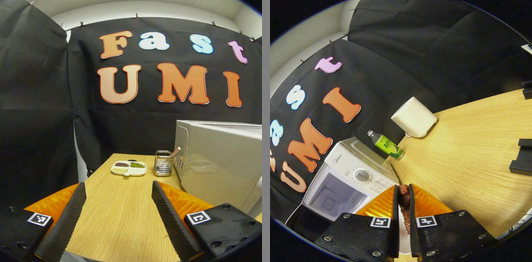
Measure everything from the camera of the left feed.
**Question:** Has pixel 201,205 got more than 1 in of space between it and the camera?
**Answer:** yes

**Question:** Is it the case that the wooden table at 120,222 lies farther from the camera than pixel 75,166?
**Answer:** no

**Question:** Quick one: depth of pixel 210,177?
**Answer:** 27.1 cm

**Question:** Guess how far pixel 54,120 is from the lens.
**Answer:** 75.3 cm

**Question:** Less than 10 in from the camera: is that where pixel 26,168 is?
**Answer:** no

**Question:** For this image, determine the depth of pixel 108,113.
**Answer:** 96.1 cm

